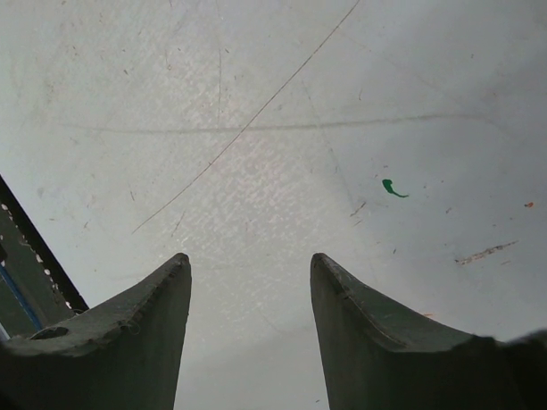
1. What is the distance that the fingertips are from the small green fleck near [385, 182] in m? Leave out the unit.
0.073
